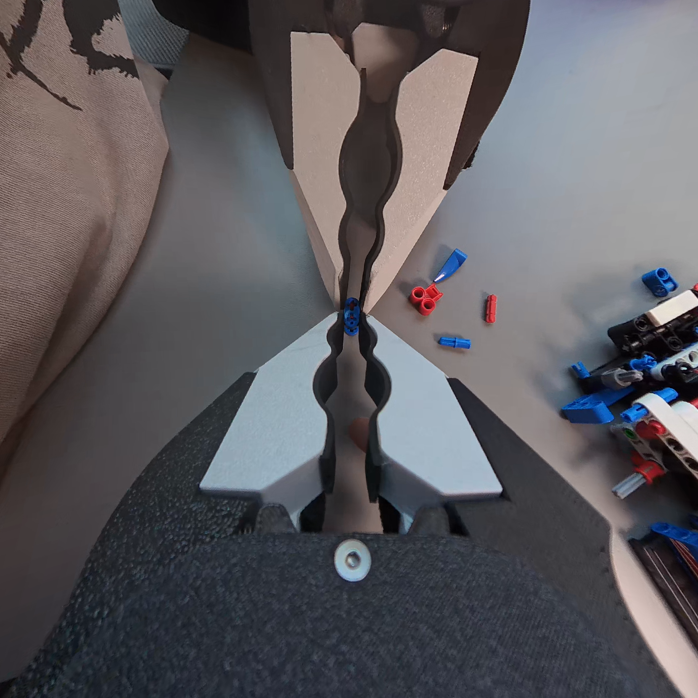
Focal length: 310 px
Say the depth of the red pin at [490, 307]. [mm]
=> Depth: 164 mm.
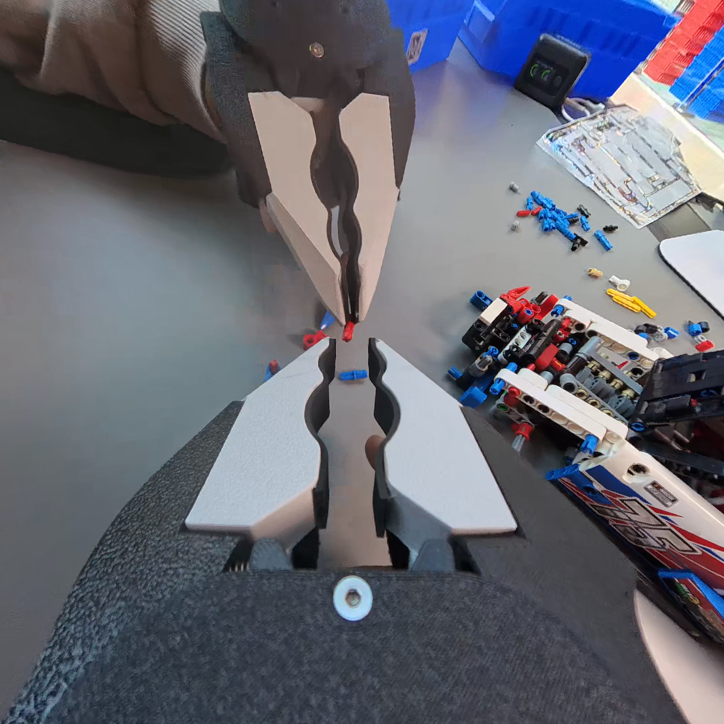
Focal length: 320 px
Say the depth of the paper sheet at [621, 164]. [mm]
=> Depth: 411 mm.
